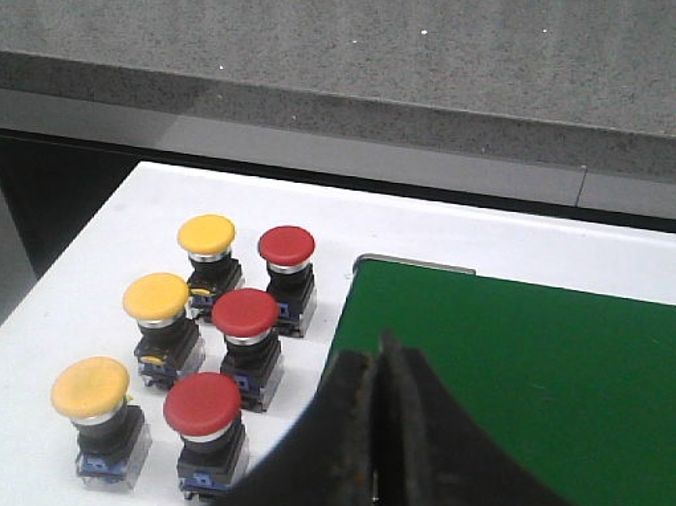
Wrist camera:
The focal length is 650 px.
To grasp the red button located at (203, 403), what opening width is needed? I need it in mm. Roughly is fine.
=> 38
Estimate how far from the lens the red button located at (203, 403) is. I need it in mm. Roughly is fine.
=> 336
